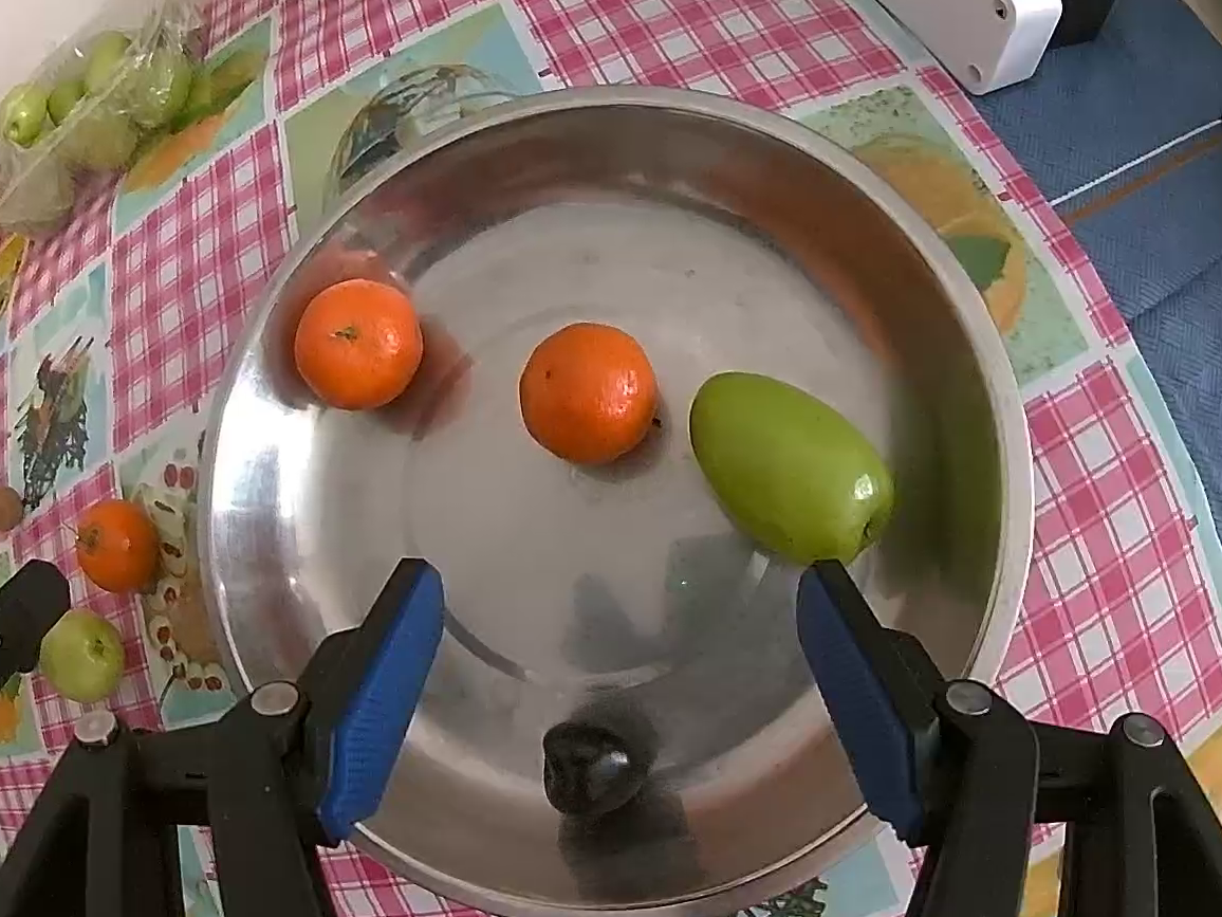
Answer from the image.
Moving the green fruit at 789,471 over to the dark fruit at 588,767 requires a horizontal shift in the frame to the left.
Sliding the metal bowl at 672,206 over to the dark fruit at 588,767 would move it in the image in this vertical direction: down.
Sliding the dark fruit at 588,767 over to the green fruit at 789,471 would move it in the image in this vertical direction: up.
